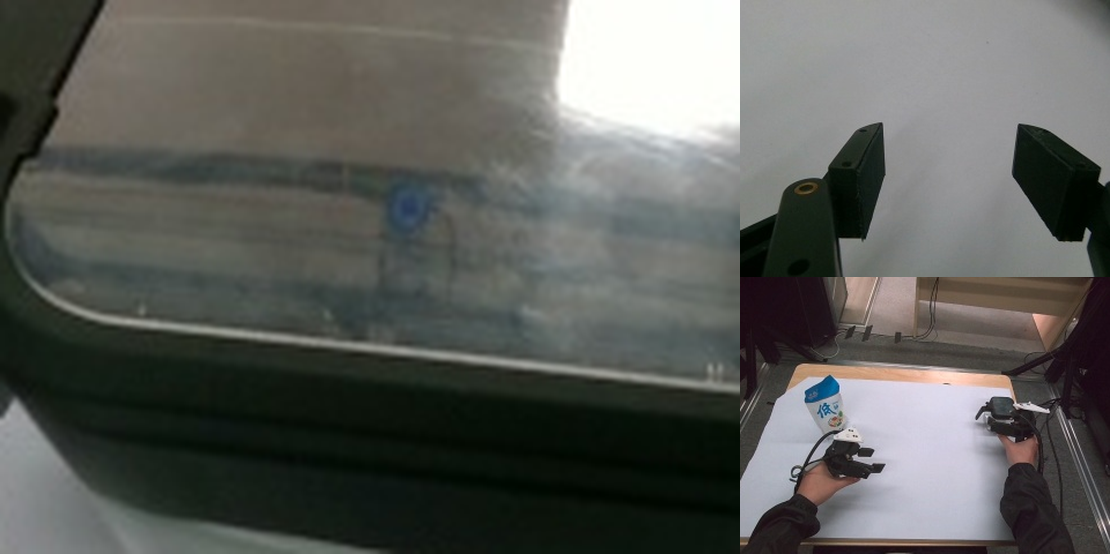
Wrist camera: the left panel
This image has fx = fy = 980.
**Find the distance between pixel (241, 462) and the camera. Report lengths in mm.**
Roughly 72 millimeters from the viewpoint.

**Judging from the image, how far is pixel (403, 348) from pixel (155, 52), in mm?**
Just about 39 millimeters.

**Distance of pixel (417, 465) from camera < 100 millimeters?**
yes

